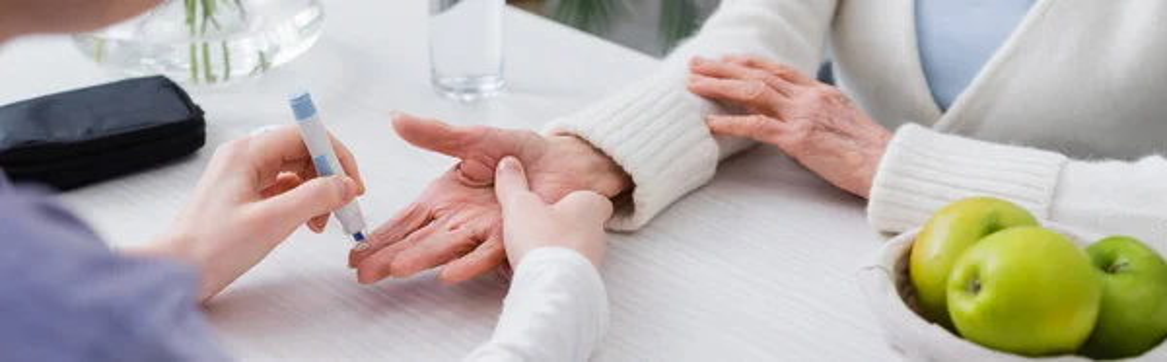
the blue lancet pen located at (x=325, y=160) length ... 0.10 m
range to the blue lancet pen located at (x=325, y=160) ... 1.33 m
